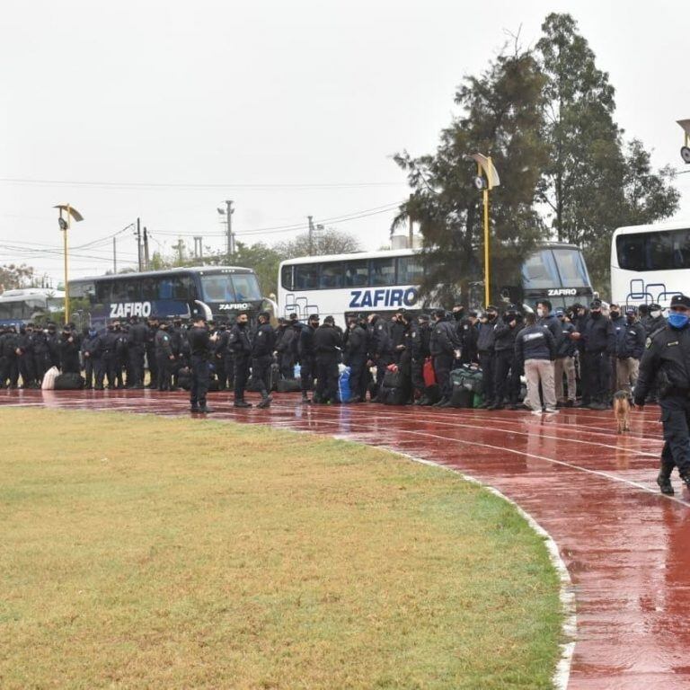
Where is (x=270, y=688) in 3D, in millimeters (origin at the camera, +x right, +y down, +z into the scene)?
(-342, 1587, 5809)

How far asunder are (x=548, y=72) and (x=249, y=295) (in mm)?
14592

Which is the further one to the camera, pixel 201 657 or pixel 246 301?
pixel 246 301

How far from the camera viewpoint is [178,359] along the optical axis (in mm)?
31062

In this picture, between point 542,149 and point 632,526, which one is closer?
point 632,526

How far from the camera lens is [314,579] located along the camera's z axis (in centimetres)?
806

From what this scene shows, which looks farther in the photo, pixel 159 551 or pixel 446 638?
pixel 159 551

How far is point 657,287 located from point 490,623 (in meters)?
25.8

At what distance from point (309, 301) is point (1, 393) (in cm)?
1163

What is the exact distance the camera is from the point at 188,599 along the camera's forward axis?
7.56 meters

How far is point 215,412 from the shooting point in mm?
23234

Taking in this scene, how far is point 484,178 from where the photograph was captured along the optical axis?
29625 millimetres

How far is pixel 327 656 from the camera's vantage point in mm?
6254

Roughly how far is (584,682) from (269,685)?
4.74 ft

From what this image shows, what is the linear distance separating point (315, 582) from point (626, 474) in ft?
19.0

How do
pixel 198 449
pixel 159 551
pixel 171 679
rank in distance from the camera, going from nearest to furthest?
pixel 171 679 → pixel 159 551 → pixel 198 449

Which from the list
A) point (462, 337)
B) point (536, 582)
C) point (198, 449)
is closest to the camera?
point (536, 582)

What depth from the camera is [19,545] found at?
31.3 feet

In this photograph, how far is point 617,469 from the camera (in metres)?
13.3

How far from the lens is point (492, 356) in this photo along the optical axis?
21234 millimetres

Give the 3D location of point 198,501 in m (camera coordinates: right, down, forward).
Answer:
(-1.36, 1.46, 11.67)

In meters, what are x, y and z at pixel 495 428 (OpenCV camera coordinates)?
(2.19, 1.21, 18.30)

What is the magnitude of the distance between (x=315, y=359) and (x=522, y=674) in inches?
731
